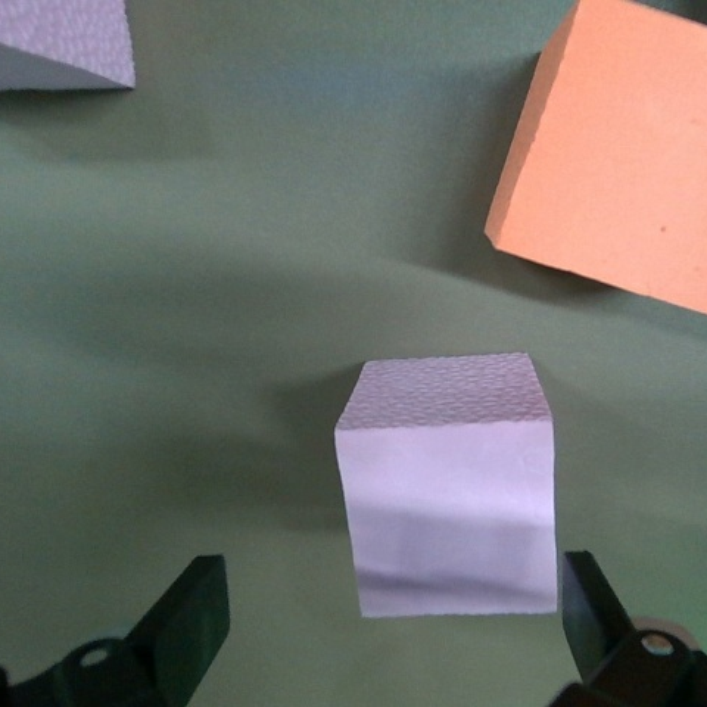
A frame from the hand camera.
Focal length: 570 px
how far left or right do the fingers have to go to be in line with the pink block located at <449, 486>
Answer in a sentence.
The off-center distance of the pink block located at <449, 486> from the gripper centerline is 1.5 centimeters right.

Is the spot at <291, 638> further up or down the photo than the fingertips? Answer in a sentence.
In the photo, the spot at <291, 638> appears further down.

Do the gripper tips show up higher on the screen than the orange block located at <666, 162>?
No.

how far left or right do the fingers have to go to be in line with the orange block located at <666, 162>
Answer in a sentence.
The off-center distance of the orange block located at <666, 162> from the gripper centerline is 6.3 centimeters right.

